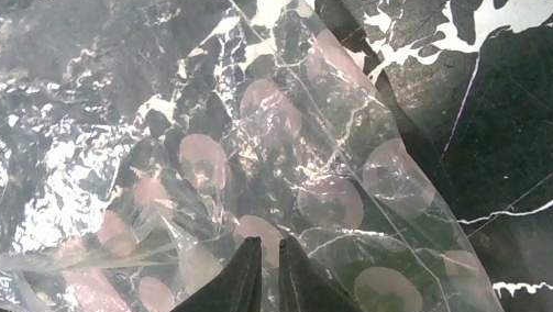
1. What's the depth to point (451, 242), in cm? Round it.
16 cm or so.
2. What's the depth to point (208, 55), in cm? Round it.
18 cm or so.
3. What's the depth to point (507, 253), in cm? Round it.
15 cm or so.
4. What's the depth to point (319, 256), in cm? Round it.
18 cm or so.
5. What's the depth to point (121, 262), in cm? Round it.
23 cm or so.
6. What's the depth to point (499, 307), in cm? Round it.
16 cm or so.
